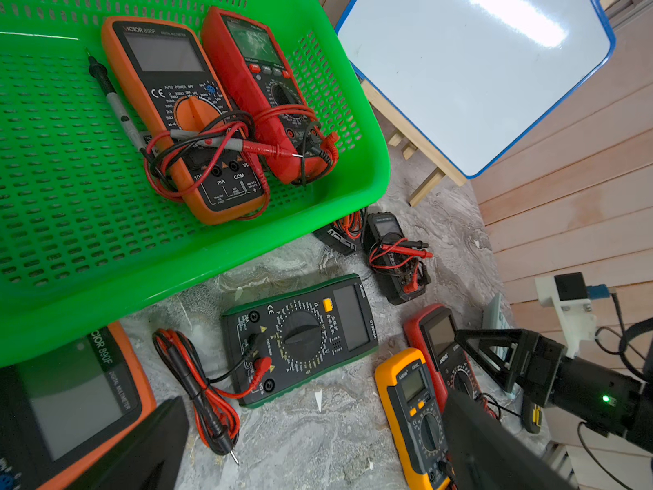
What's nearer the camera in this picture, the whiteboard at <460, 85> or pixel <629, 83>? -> The whiteboard at <460, 85>.
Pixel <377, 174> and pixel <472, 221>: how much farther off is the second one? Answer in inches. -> Approx. 13 inches.
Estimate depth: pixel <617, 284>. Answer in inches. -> Approx. 20 inches.
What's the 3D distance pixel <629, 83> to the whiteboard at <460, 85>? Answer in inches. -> Approx. 15 inches.
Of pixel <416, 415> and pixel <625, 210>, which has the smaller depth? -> Pixel <416, 415>.
